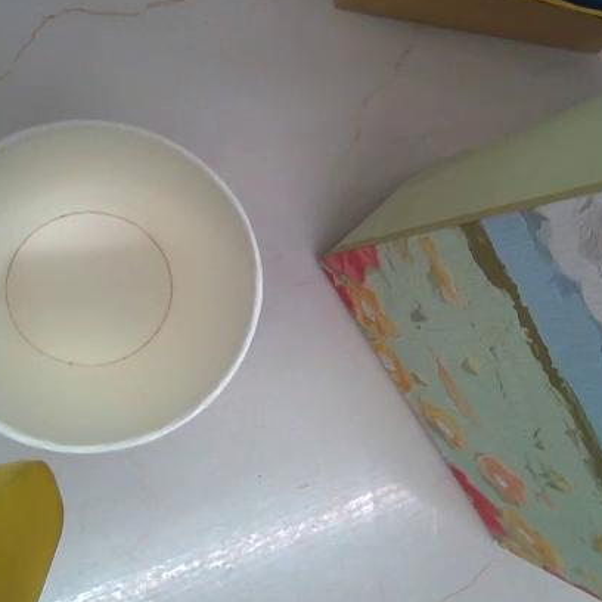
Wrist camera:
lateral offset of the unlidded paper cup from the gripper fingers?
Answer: Roughly 10.3 centimeters to the left for the unlidded paper cup.
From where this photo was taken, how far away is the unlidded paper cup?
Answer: It's about 23.2 centimeters away.
